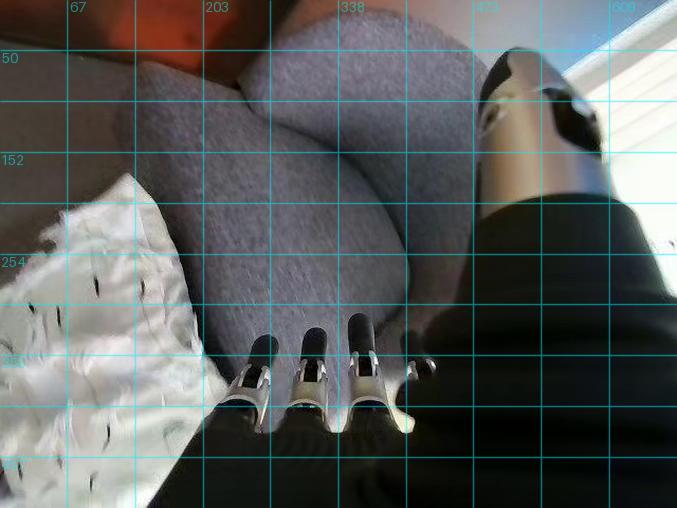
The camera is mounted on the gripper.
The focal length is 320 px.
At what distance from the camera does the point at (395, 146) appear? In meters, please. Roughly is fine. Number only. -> 0.74
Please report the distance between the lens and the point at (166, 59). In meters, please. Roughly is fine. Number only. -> 1.01
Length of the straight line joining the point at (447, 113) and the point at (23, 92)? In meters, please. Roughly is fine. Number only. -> 0.83
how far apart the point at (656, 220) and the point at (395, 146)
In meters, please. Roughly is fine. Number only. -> 1.24
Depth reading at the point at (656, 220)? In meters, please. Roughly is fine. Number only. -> 1.26
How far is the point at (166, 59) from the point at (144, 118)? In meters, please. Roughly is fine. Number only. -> 0.79
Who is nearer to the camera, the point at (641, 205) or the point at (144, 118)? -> point at (144, 118)
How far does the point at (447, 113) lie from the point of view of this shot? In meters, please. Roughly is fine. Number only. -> 0.69
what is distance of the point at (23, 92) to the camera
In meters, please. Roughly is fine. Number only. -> 0.60
